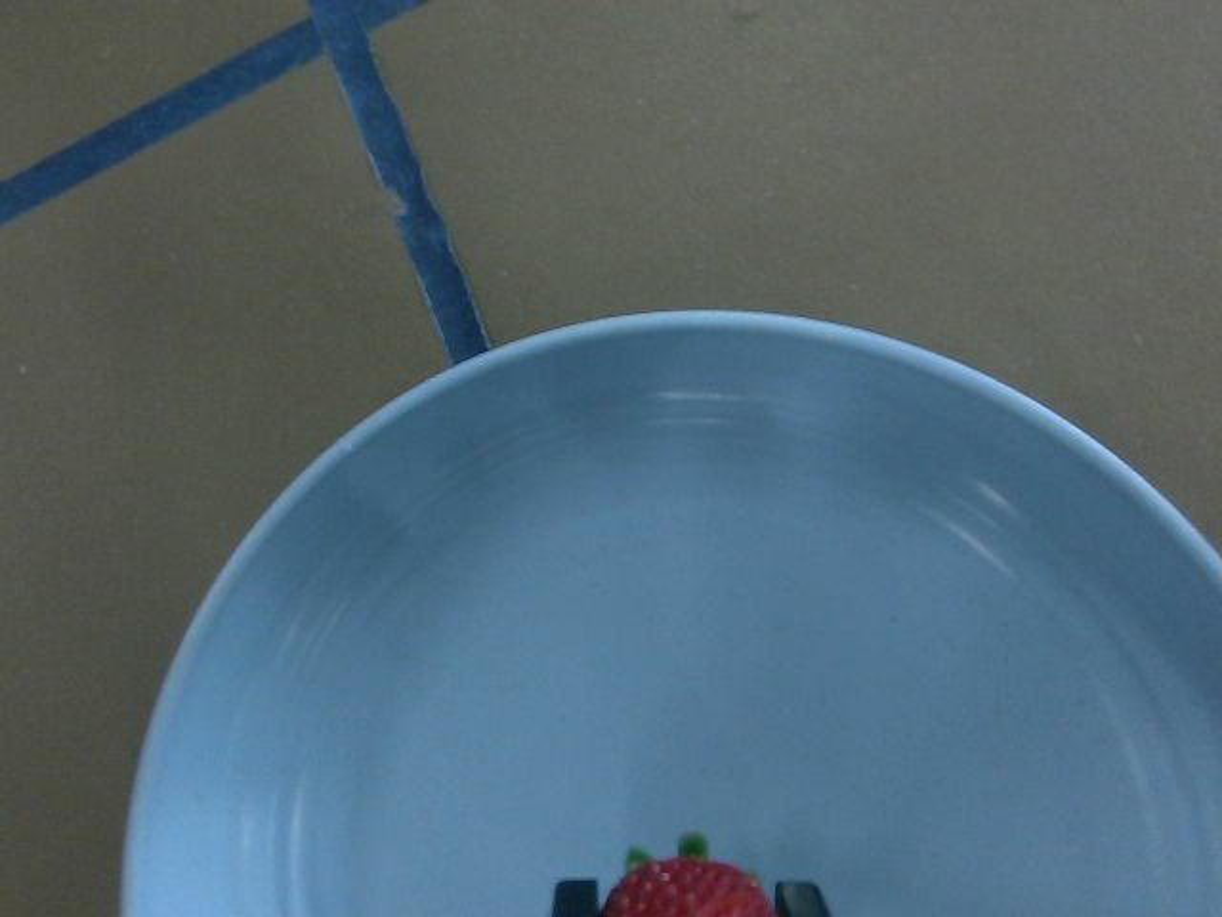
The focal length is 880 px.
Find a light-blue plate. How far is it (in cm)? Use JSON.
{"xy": [774, 583], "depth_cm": 16.4}
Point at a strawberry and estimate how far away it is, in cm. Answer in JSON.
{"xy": [690, 883], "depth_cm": 14.2}
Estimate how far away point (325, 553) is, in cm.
16.6
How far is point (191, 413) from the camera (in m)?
0.194
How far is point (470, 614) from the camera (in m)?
0.173
